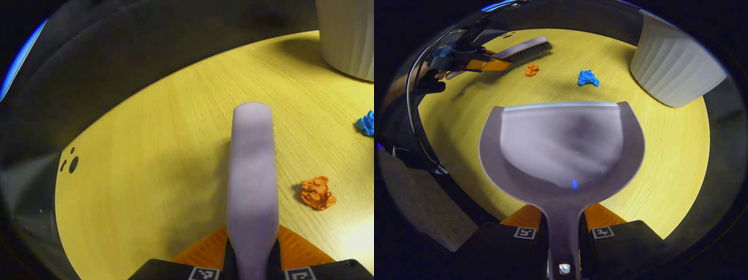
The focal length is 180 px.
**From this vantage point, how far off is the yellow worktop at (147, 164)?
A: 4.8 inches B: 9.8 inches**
B

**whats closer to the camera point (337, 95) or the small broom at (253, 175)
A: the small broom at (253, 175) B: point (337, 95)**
A

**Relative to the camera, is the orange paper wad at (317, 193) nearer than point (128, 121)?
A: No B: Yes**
B

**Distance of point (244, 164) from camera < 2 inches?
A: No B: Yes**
A

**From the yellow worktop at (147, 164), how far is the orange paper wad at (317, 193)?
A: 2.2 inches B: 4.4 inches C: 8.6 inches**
C

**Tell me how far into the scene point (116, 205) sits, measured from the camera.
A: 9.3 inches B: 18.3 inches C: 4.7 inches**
A

